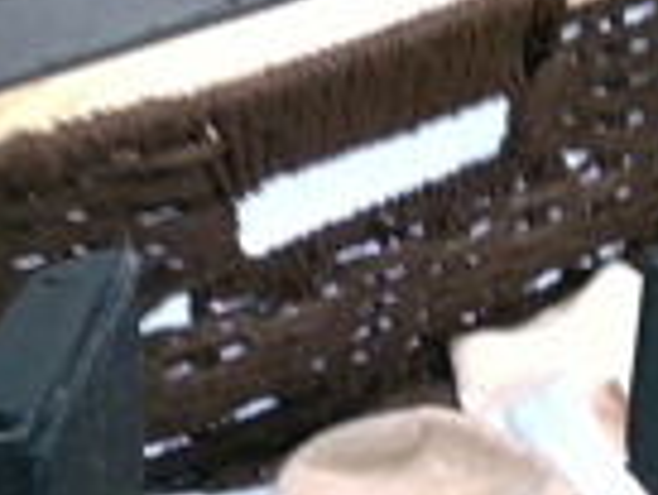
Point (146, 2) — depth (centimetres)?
160.5

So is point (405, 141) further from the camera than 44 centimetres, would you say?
No

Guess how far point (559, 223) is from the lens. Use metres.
0.289

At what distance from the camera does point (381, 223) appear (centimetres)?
25.4

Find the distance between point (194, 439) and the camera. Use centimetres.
27.1

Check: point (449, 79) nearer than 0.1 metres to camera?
No

